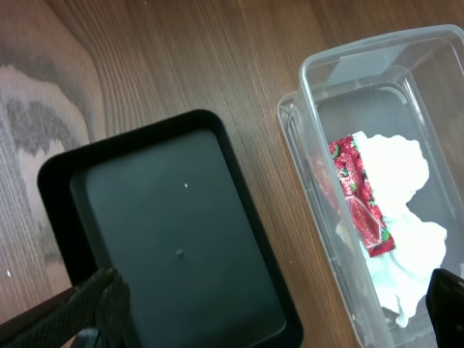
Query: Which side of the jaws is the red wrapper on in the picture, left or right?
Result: Right.
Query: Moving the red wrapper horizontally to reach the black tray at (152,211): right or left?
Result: Left.
